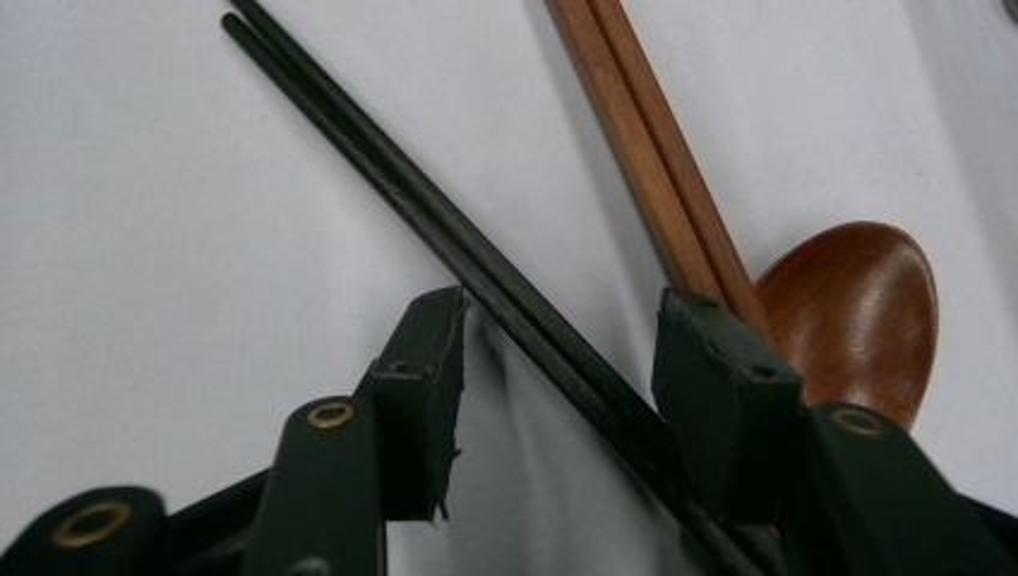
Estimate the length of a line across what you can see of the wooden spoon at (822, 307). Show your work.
True size ≈ 3.5 cm
Opposite edges: (758, 292), (937, 336)
Size in the image = √((937 - 758)² + (336 - 292)²) = 184 px
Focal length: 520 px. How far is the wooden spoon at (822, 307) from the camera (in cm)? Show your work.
Depth = focal length × true size / size in the image = 520 × 3.5 / 184 = 9.9 cm
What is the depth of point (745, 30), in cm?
13.2
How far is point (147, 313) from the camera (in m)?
0.101
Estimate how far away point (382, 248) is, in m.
0.109
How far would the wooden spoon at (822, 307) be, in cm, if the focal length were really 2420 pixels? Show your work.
Depth = focal length × true size / size in the image = 2420 × 3.5 / 184 = 46.0 cm
